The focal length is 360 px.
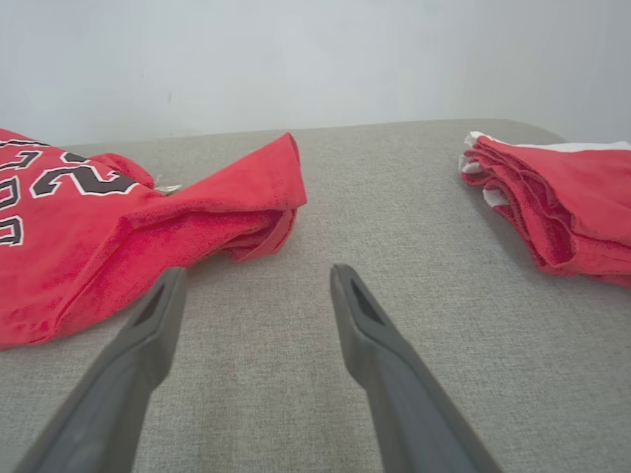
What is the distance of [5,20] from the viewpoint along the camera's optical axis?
1.494 ft

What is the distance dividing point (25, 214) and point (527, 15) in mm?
647

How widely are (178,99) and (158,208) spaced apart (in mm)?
427

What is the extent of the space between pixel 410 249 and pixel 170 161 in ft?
0.803

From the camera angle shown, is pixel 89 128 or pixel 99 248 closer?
pixel 99 248

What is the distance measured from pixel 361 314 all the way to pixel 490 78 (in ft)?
2.003

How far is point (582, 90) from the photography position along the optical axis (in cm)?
61.3

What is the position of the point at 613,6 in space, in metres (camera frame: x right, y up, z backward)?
(0.407, 0.315, -0.545)

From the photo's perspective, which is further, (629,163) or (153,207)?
(629,163)

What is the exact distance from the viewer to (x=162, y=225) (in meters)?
0.196

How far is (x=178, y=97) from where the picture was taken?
0.548 meters

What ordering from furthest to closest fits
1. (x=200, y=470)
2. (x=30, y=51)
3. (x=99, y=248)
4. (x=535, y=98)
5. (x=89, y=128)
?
1. (x=535, y=98)
2. (x=89, y=128)
3. (x=30, y=51)
4. (x=99, y=248)
5. (x=200, y=470)

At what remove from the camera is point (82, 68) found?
1.658 feet

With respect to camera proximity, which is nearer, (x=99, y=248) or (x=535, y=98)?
(x=99, y=248)

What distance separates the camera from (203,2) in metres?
0.486

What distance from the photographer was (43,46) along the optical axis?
0.481 m

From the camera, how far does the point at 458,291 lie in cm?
22.9

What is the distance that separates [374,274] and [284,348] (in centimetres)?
7.9

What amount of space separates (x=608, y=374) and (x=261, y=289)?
0.191 m

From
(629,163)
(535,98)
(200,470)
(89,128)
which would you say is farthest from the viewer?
(535,98)

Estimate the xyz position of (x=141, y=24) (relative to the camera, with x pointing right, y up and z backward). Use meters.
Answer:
(-0.236, 0.290, -0.488)

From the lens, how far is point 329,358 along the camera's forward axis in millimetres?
190

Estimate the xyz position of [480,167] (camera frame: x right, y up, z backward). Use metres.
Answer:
(0.128, 0.053, -0.303)
